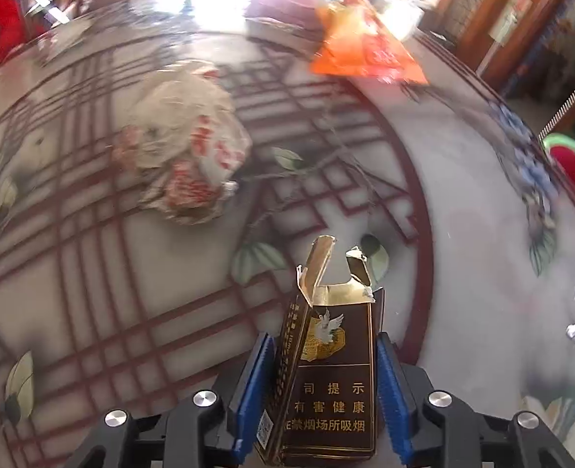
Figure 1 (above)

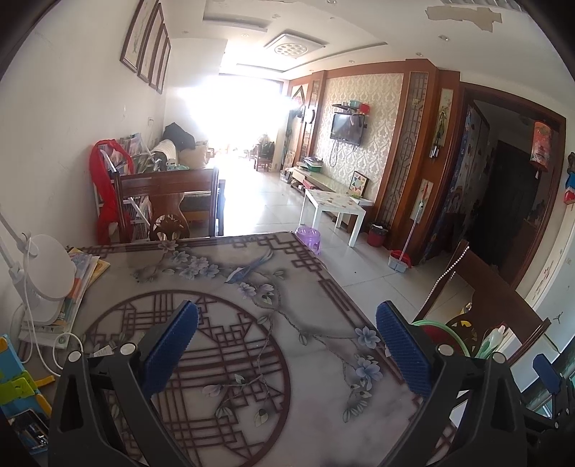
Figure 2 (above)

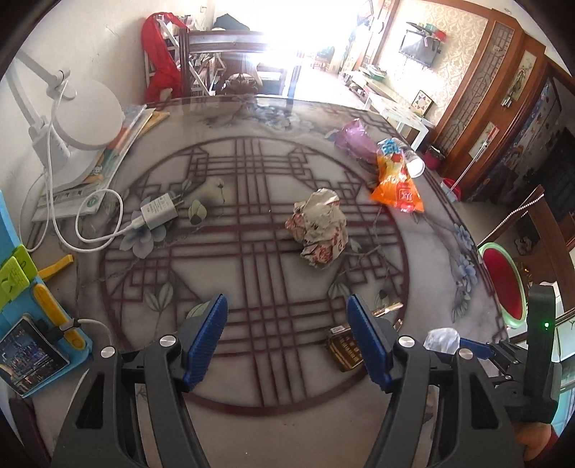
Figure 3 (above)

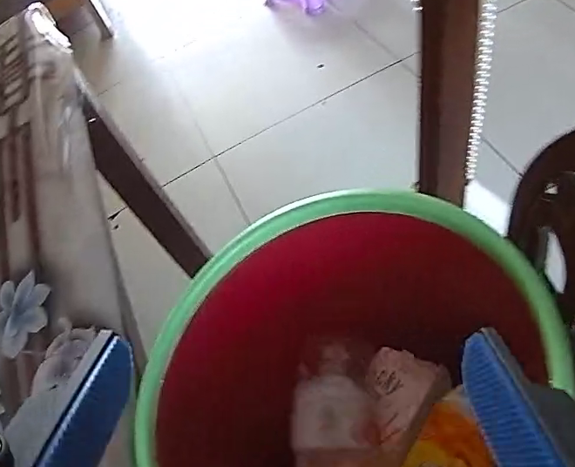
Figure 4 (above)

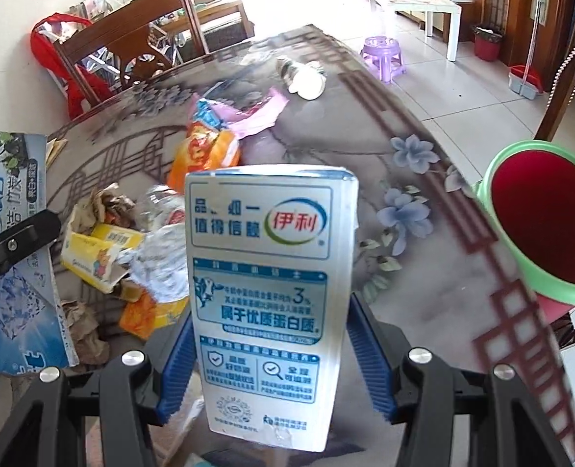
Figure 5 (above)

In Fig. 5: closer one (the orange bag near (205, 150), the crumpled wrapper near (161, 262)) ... The crumpled wrapper.
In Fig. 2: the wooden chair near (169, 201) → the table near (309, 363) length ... 71.3 cm.
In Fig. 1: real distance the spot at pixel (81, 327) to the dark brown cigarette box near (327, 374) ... 12.1 cm.
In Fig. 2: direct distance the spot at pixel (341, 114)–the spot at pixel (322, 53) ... 110.5 cm.
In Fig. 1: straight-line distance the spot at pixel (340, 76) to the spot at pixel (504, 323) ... 23.6 cm.
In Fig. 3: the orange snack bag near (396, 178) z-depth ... 32.4 cm.
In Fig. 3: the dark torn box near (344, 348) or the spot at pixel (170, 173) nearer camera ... The dark torn box near (344, 348).
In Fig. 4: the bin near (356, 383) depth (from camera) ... 38.3 cm.
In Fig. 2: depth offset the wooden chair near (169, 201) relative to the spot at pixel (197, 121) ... -227.7 cm.
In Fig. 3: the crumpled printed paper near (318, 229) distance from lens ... 23.2 cm.
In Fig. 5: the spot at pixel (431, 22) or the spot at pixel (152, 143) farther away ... The spot at pixel (431, 22).
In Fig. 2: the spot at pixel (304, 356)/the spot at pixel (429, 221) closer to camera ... The spot at pixel (304, 356).
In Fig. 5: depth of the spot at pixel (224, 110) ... 35.7 cm.
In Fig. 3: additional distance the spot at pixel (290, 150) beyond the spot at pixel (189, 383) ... 32.0 cm.
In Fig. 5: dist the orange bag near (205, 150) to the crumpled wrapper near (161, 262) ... 16.4 cm.
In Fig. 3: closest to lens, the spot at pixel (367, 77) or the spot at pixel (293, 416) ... The spot at pixel (293, 416).
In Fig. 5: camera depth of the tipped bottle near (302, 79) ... 38.6 cm.
